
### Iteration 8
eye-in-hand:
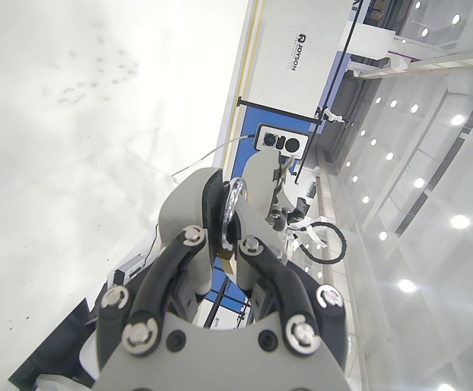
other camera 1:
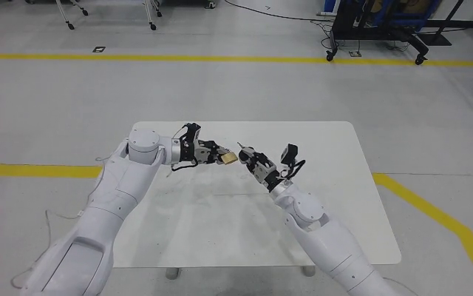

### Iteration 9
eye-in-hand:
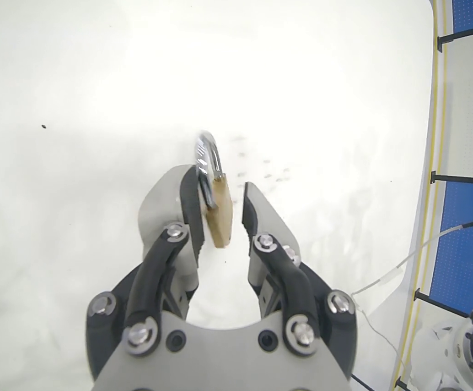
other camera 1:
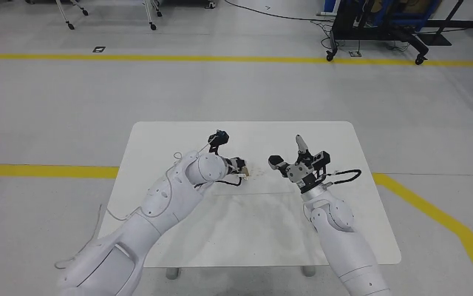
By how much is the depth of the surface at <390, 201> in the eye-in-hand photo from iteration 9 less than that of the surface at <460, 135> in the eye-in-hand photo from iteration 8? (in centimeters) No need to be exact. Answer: 344 centimetres
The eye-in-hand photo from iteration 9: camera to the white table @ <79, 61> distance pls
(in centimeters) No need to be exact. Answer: 11 centimetres
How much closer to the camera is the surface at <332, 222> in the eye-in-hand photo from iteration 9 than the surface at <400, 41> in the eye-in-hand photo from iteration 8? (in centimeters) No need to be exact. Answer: 378 centimetres
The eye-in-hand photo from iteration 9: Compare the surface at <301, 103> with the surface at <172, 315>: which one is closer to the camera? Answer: The surface at <172, 315>
